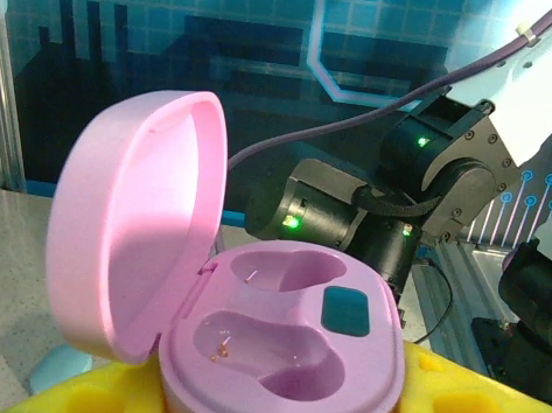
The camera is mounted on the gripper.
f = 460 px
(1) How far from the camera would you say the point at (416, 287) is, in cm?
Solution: 61.0 centimeters
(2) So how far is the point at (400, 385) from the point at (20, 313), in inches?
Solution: 20.1 inches
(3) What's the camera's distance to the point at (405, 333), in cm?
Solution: 51.5 centimeters
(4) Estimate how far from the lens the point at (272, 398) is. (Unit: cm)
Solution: 6.1 centimeters
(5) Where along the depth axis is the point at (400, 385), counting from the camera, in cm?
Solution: 6.7 centimeters
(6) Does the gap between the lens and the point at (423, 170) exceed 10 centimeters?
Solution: yes
